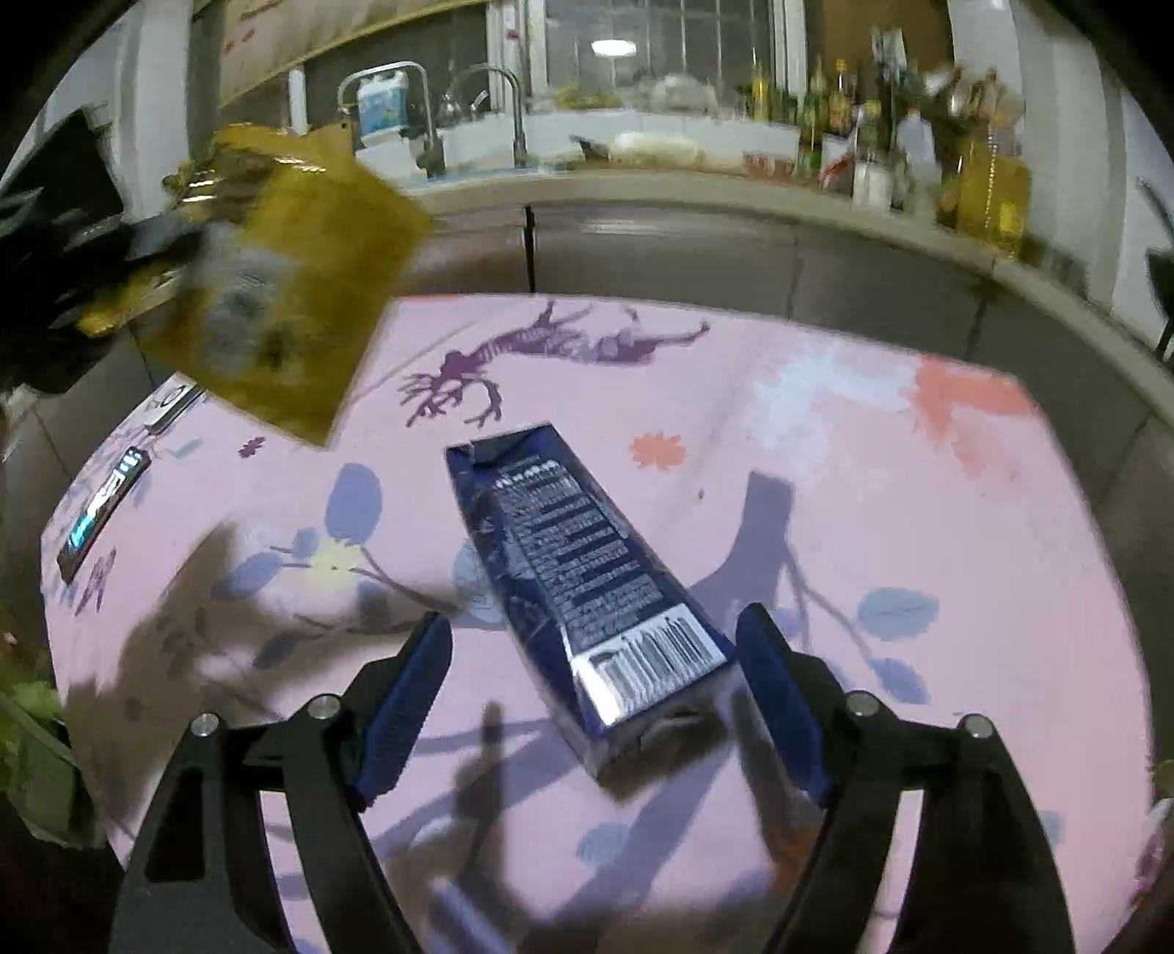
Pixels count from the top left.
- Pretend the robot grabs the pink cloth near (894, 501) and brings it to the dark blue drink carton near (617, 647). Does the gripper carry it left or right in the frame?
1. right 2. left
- 2
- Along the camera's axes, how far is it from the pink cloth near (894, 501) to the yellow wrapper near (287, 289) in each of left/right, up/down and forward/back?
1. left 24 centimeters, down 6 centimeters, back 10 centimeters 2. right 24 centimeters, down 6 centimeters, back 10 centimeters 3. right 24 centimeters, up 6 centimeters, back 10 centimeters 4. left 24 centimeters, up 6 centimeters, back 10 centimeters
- 4
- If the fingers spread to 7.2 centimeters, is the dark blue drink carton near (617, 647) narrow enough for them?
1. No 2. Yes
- 2
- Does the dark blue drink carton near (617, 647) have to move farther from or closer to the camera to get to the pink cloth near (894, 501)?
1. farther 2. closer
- 1
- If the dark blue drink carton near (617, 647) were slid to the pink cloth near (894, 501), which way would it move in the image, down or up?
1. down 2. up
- 2
